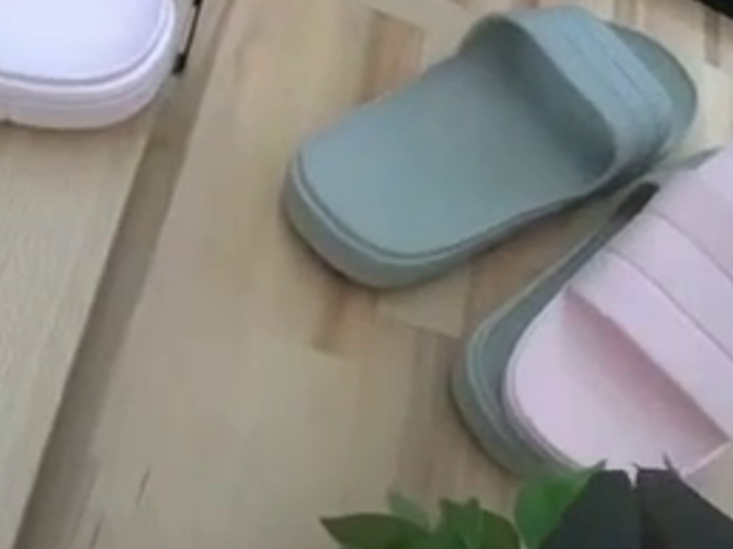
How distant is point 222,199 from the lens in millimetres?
418

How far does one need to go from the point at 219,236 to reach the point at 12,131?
0.089 metres

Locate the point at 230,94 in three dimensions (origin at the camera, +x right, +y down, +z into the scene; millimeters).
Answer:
(-59, -81, 447)

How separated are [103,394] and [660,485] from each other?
0.973ft

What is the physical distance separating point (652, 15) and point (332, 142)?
11.18 inches

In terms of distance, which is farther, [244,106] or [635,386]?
[244,106]

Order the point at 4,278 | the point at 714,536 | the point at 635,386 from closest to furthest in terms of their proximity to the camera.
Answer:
1. the point at 714,536
2. the point at 4,278
3. the point at 635,386

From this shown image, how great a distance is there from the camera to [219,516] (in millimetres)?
352

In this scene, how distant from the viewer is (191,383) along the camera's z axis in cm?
37.4

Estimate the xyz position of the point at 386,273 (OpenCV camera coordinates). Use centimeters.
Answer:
(1.0, 0.0, 40.0)

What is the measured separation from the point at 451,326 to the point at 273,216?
3.65 inches

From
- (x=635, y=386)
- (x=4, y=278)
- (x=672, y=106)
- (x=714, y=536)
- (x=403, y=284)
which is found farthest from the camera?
(x=672, y=106)

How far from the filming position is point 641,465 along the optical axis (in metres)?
0.360

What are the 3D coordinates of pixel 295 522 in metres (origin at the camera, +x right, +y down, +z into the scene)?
(-0.026, 0.096, 0.359)

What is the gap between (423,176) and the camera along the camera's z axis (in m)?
0.421

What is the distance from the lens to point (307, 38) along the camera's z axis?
47.8 cm

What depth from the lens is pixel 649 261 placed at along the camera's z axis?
14.06 inches

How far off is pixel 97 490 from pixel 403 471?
4.55 inches

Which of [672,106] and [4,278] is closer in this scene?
[4,278]

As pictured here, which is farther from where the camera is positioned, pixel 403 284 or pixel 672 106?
pixel 672 106

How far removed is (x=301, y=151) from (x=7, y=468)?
0.582 feet

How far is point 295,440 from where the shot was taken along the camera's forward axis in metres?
0.375

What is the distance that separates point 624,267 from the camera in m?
0.360
